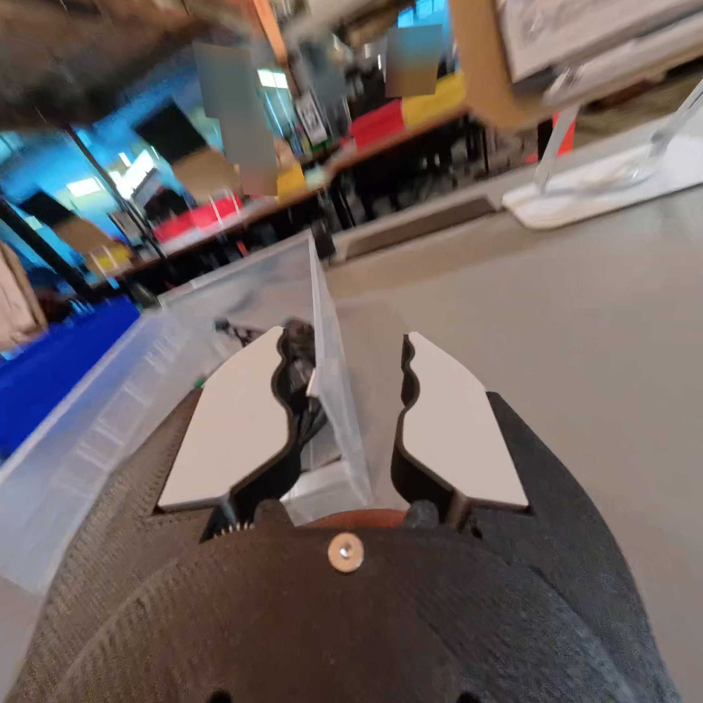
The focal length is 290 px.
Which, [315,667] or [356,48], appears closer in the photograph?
[315,667]

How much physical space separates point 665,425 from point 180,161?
2.108 metres

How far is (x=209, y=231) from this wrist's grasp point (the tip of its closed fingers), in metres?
2.019

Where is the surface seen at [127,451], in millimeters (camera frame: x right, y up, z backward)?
(-177, -79, -234)

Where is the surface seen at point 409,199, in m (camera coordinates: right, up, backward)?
(0.635, 1.668, -3.227)

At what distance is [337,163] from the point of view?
62.14 inches

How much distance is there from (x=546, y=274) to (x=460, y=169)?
149.98 inches

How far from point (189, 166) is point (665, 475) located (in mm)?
2111

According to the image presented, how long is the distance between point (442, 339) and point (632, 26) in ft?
0.984

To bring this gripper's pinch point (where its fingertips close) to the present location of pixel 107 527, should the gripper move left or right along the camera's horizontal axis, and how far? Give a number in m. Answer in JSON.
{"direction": "left", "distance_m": 0.046}

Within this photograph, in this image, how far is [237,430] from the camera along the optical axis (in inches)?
3.04

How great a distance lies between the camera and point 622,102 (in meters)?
3.021

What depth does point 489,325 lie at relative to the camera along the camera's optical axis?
26.9cm

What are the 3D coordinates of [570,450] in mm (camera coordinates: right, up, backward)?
(125, -57, -168)

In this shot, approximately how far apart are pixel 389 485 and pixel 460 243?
353 mm

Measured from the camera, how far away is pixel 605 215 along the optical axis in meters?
0.333

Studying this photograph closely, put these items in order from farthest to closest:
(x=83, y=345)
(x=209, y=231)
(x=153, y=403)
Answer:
1. (x=209, y=231)
2. (x=83, y=345)
3. (x=153, y=403)

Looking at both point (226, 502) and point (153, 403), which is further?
point (153, 403)

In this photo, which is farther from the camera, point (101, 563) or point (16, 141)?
point (16, 141)

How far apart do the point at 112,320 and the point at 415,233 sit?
0.559m

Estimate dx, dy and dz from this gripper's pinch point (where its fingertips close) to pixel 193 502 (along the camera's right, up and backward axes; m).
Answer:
(-0.032, -0.040, 0.083)

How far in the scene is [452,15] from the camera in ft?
0.914

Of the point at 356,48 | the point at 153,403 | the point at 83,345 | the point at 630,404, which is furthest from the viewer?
the point at 356,48

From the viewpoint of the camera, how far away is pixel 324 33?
16.288 feet

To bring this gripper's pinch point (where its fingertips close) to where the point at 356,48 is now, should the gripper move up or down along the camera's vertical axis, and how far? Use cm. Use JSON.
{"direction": "up", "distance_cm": 493.4}

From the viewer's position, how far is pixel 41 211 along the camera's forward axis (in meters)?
1.858

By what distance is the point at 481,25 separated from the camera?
0.272 m
